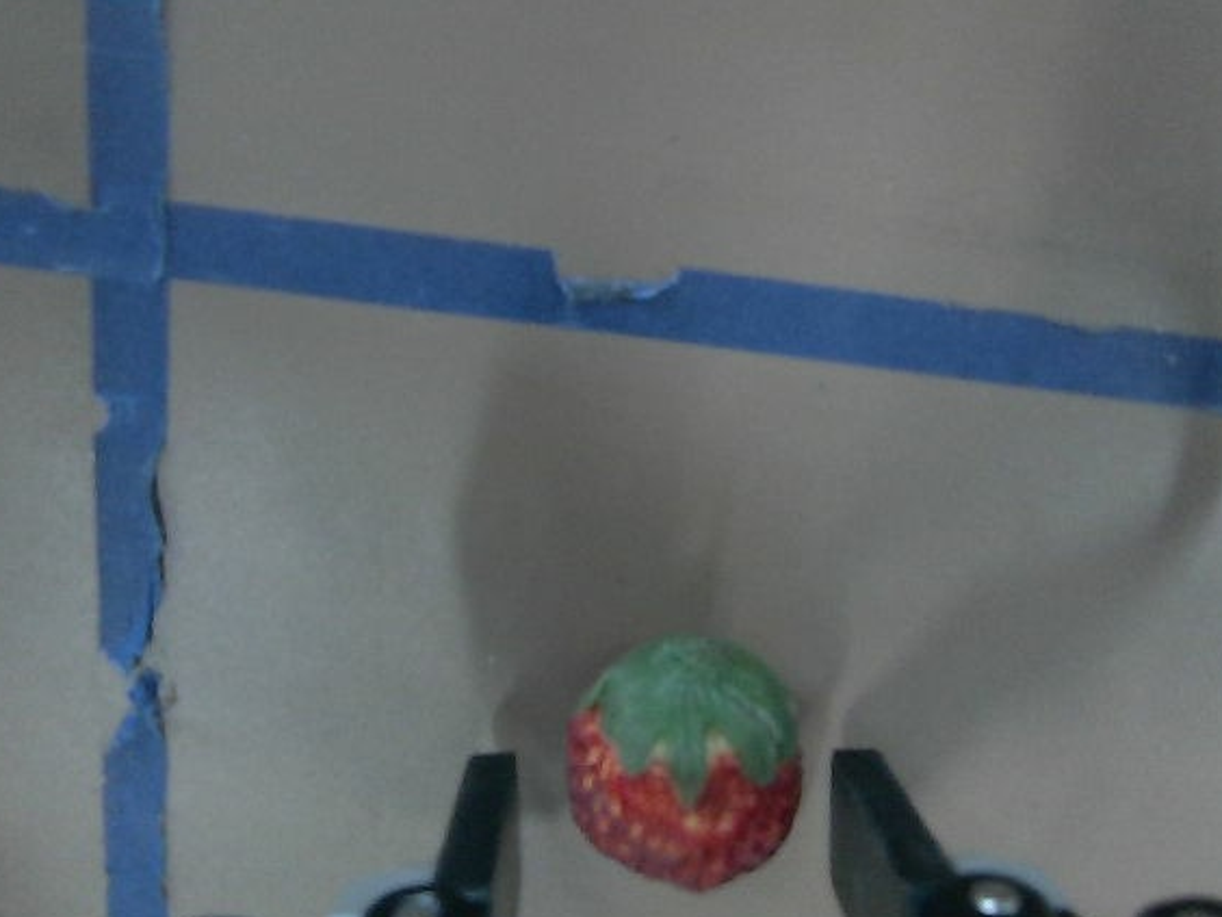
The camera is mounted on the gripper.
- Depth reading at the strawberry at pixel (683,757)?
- 13.4 cm
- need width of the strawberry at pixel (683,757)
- 3.3 cm
